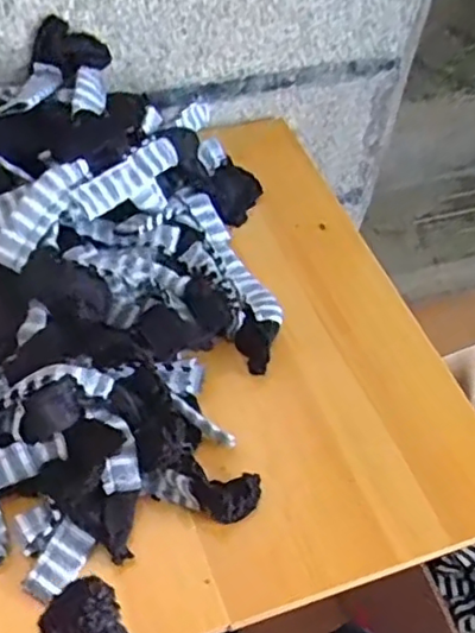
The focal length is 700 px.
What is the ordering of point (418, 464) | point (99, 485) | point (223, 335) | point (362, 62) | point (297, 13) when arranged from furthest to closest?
1. point (362, 62)
2. point (297, 13)
3. point (223, 335)
4. point (418, 464)
5. point (99, 485)

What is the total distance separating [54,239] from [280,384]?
0.257 m

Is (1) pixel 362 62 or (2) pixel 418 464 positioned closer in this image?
(2) pixel 418 464

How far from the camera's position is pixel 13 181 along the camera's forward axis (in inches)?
27.35

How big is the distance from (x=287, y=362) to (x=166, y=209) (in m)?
0.217

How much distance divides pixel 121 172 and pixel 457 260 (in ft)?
3.401

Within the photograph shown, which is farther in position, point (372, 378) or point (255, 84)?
point (255, 84)

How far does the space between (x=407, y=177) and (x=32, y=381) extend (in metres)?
1.148

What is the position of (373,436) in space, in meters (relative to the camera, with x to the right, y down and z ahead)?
(0.128, 0.114, 0.655)

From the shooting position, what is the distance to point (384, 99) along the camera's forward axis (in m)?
1.081

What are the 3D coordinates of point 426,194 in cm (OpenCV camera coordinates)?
(40.2, -25.3, 154.3)

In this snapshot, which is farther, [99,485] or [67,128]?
[67,128]

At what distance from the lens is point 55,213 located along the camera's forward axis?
2.255ft

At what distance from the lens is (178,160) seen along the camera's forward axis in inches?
31.57

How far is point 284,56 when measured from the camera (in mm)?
963

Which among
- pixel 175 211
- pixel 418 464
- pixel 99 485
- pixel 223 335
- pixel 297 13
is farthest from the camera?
pixel 297 13

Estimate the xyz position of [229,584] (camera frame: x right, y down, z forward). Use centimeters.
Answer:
(-0.7, 23.8, 59.9)

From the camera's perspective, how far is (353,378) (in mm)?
698

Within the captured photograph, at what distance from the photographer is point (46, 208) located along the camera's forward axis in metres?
0.686

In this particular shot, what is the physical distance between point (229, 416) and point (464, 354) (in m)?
0.558

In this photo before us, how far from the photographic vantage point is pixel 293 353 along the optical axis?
0.705m

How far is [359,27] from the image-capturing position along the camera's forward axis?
98.4 centimetres

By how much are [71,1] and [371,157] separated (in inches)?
20.75
